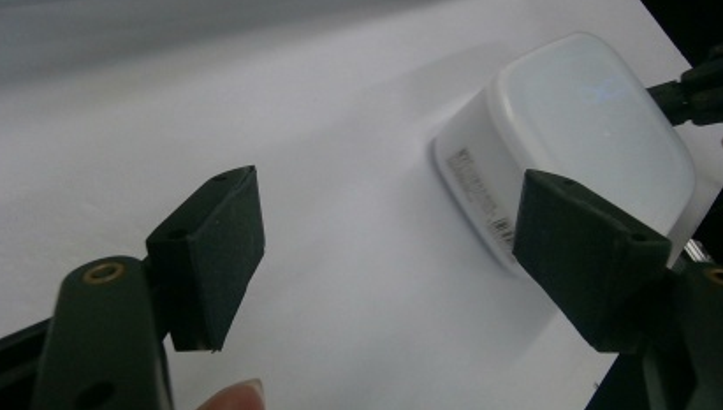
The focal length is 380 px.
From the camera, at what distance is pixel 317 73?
0.706 ft

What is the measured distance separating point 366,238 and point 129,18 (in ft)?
0.51

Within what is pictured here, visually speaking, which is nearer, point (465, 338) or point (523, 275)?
point (465, 338)

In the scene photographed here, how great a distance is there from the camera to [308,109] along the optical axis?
204 mm

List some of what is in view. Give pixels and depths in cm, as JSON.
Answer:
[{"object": "container", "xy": [570, 124], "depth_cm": 19.0}]

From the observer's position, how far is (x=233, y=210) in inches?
3.49

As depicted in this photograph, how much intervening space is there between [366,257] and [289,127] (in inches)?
3.03

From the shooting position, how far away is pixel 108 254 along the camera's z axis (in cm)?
14.4

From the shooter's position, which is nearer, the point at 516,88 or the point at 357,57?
the point at 516,88

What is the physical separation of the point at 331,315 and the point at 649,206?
170 mm

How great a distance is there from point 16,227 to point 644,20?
1.924 ft

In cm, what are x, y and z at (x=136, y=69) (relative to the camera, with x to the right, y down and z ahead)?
(-10.2, -6.2, 17.3)

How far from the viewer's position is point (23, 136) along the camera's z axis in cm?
14.6

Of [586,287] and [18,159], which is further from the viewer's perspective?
[18,159]

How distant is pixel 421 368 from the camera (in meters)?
0.18

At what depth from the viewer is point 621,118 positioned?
0.687 feet

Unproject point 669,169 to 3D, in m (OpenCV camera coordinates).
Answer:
(0.172, -0.020, 0.210)

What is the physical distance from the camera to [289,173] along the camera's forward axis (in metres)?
0.19
